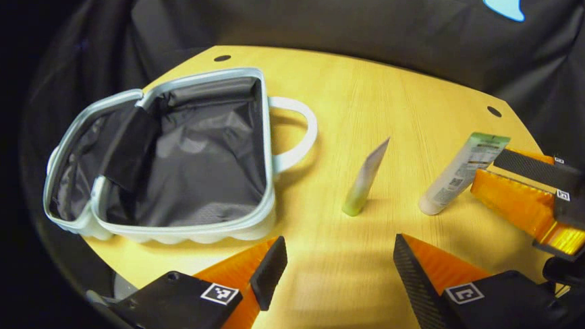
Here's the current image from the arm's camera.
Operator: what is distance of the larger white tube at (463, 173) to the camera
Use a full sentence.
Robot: In camera coordinates, the larger white tube at (463, 173) has a depth of 171mm.
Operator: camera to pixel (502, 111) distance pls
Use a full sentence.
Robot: The distance between the camera and pixel (502, 111) comes out to 413mm.
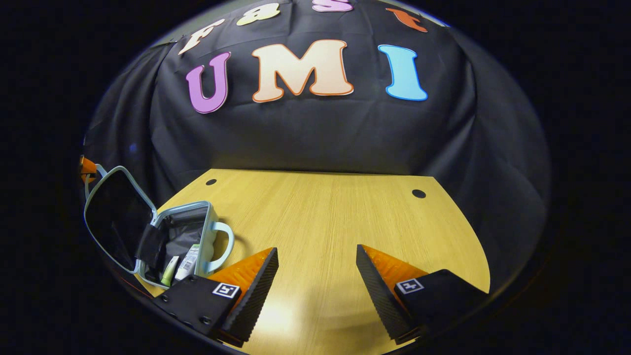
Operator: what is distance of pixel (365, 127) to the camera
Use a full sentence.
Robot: In camera coordinates, pixel (365, 127) has a depth of 531mm.
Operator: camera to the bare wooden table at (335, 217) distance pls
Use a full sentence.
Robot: The distance between the camera and the bare wooden table at (335, 217) comes out to 434mm.
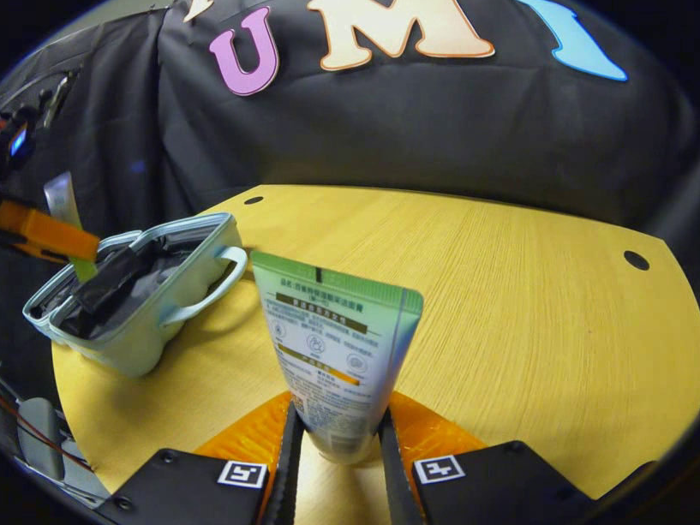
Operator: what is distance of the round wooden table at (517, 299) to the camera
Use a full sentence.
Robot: In camera coordinates, the round wooden table at (517, 299) has a depth of 275mm.
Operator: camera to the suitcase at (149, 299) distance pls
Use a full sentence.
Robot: The distance between the camera and the suitcase at (149, 299) comes out to 230mm.
